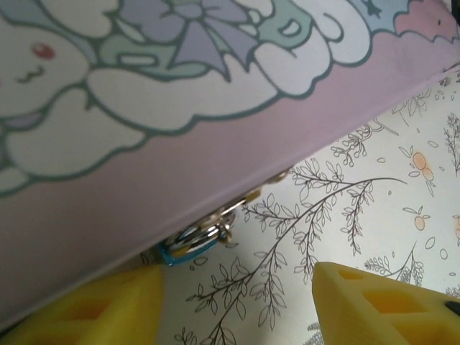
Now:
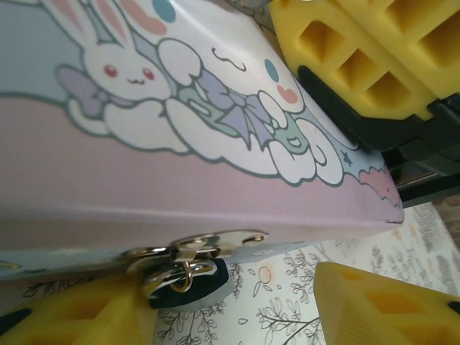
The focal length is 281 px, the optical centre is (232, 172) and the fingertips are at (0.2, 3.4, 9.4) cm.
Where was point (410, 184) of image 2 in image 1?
out of view
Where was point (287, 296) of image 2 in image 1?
[328, 158]
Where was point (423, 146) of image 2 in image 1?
out of view
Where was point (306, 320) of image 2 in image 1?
[350, 181]
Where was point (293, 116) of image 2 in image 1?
out of view
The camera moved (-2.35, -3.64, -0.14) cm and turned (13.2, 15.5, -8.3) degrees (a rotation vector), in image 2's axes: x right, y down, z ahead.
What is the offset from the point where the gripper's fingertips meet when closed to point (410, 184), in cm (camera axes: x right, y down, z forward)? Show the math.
In image 1: out of view, so can't triangulate
Depth by eye ≈ 10.9 cm
Right of the camera = (x - centre x) * depth / focal length = (410 - 232) * 10.9 / 281 = 6.9 cm
Down from the camera = (y - centre y) * depth / focal length = (184 - 172) * 10.9 / 281 = 0.5 cm
Offset = (right, down, depth) - fingertips = (6.9, 0.5, 10.9) - (0.2, 3.4, 9.4) = (6.7, -2.9, 1.5) cm
Is that point where the fingertips would close? no
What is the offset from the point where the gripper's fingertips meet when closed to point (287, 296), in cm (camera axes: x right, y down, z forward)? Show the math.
In image 1: (328, 158)
Lens distortion: small
With the camera's turn undone = (328, 158) rotated by (-13.2, -15.5, 8.3) degrees = (246, 231)
Shift in y = 231 - 296 = -65 px
Pixels from centre = 231 - 172 = 59 px
Depth = (focal length * move down - pixels from centre * move ahead) / shift = (281 * (-3.64) - 59 * (-0.14)) / (-65) = (-1022.84 - (-8.26)) / (-65) = -1014.58 / (-65) = 15.6 cm
Right of the camera = (x - centre x) * depth / focal length = (287 - 232) * 15.6 / 281 = 3.1 cm
Down from the camera = (y - centre y) * depth / focal length = (296 - 172) * 15.6 / 281 = 6.9 cm
Offset = (right, down, depth) - fingertips = (3.1, 6.9, 15.6) - (0.2, 3.4, 9.4) = (2.9, 3.5, 6.2) cm
Is that point where the fingertips would close? no
